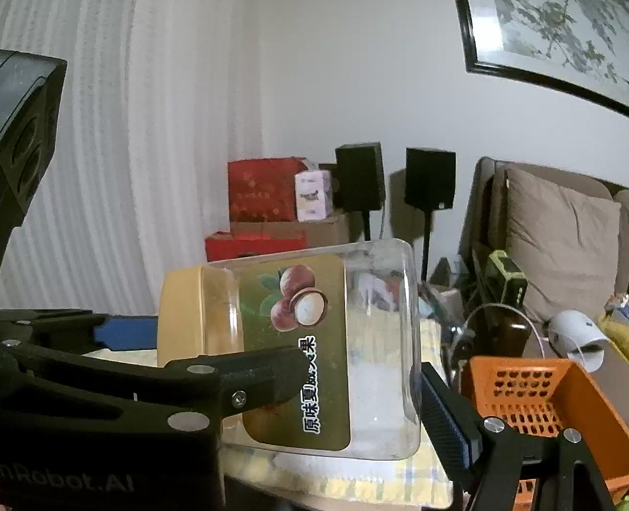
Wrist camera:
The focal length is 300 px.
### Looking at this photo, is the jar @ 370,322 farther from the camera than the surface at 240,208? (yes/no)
no

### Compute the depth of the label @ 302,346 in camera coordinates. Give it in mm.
~110 mm

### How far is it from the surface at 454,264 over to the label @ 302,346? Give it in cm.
~111.6 cm

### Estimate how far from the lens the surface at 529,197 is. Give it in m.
~0.820 m

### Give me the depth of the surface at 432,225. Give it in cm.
~122.3 cm

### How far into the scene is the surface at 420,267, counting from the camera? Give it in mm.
~1281 mm

